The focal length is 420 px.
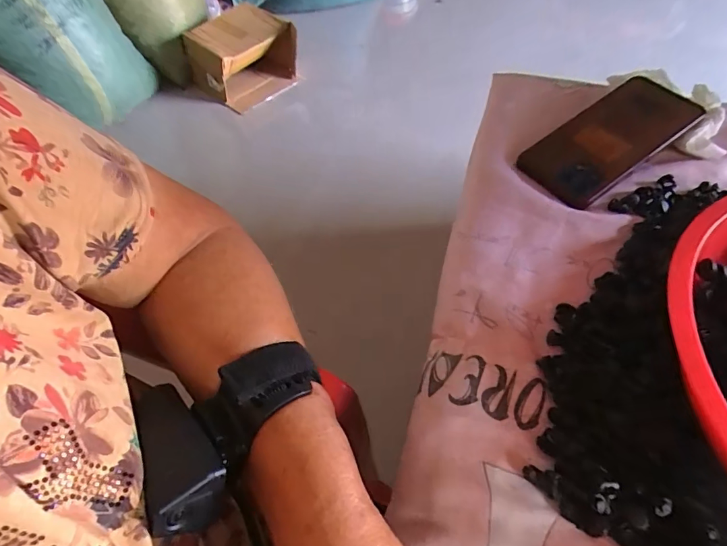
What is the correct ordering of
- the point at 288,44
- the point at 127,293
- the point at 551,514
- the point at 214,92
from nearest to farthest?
the point at 551,514 < the point at 127,293 < the point at 288,44 < the point at 214,92

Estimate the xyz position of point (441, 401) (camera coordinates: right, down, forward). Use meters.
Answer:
(0.048, 0.079, 0.260)

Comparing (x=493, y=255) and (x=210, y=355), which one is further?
(x=493, y=255)

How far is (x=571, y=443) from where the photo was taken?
0.237m

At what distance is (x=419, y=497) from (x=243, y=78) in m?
1.085

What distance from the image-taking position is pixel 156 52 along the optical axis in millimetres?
1096

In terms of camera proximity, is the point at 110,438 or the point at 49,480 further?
the point at 110,438

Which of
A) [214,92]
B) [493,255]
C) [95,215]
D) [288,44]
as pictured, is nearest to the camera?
[95,215]

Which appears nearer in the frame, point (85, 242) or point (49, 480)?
point (49, 480)

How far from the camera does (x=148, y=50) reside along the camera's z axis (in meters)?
1.097

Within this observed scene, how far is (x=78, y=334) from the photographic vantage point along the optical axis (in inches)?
7.99

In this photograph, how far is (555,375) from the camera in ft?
0.869

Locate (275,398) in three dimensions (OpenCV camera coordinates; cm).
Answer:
(-4.2, 6.1, 20.6)

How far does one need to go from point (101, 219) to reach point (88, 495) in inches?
4.66

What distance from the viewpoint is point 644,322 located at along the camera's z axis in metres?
0.262

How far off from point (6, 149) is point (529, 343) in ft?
0.959

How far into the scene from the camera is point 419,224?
0.864 metres

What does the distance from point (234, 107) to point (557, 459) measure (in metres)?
1.099

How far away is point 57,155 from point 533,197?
316mm

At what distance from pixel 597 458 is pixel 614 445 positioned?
0.041ft

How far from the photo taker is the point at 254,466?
0.199m

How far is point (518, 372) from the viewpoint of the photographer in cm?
26.8

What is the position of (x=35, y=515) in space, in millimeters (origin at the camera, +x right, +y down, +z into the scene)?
(-107, 79, 142)
